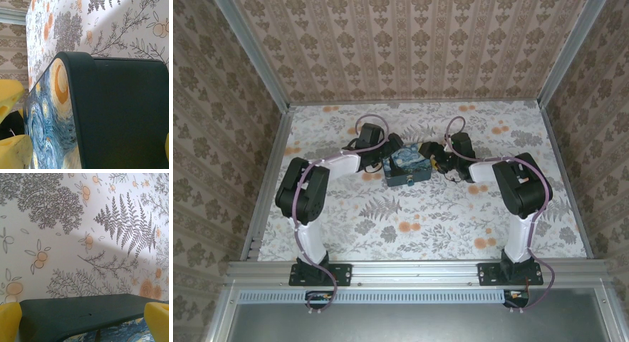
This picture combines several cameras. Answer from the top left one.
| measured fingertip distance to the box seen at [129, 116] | 2.3 centimeters |
